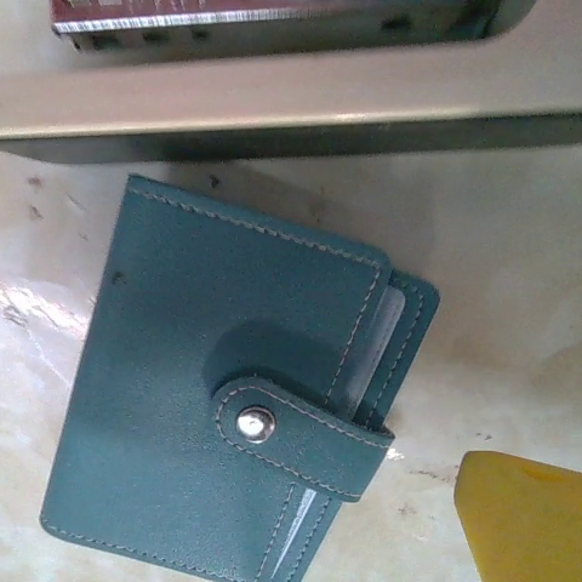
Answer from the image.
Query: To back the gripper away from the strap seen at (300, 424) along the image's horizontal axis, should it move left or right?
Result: Left
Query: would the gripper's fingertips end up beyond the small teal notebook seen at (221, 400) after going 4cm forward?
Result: Yep
